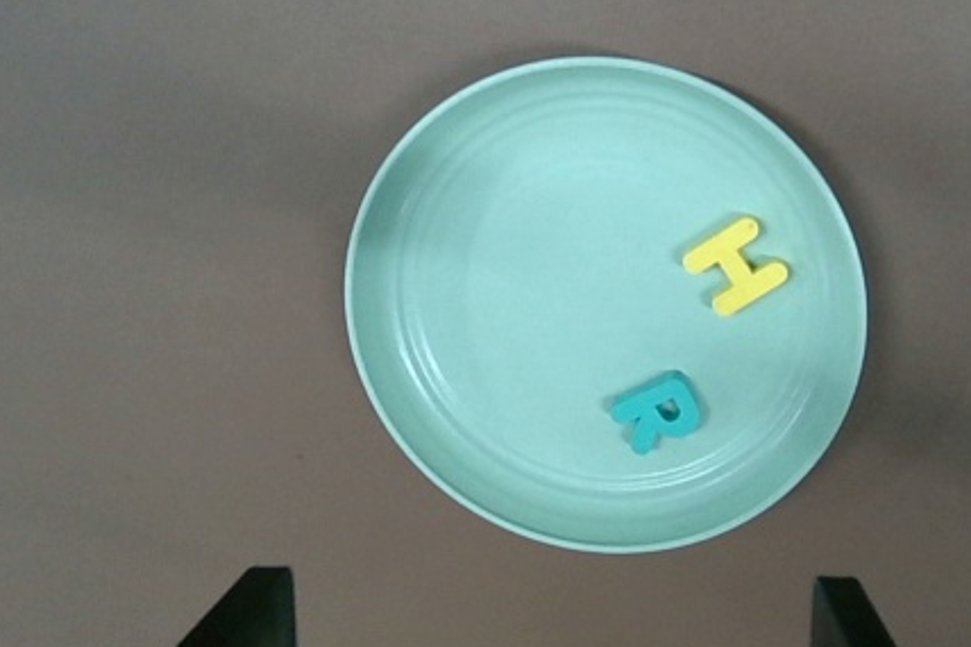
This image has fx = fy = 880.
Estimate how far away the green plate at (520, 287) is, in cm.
33.5
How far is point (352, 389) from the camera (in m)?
0.39
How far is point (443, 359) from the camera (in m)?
0.37
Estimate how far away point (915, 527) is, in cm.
37.0
